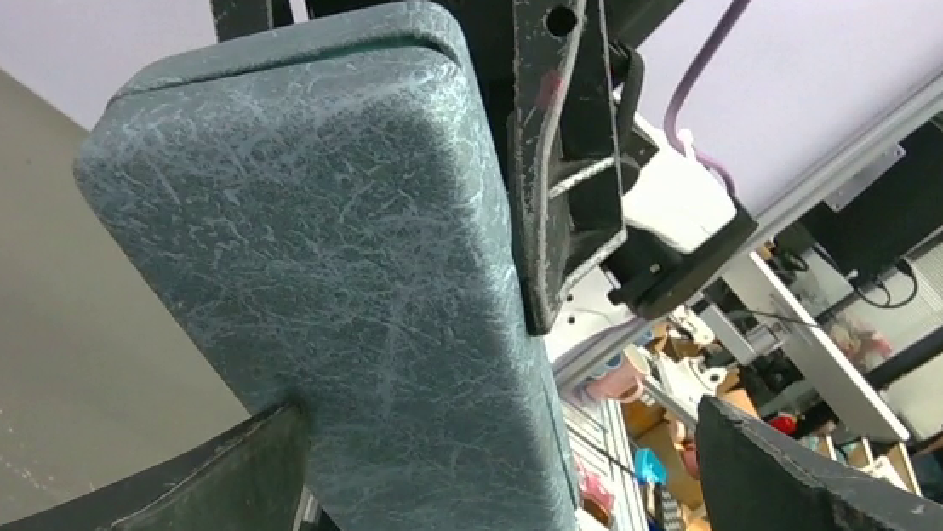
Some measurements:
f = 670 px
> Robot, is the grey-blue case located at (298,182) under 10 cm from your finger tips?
Yep.
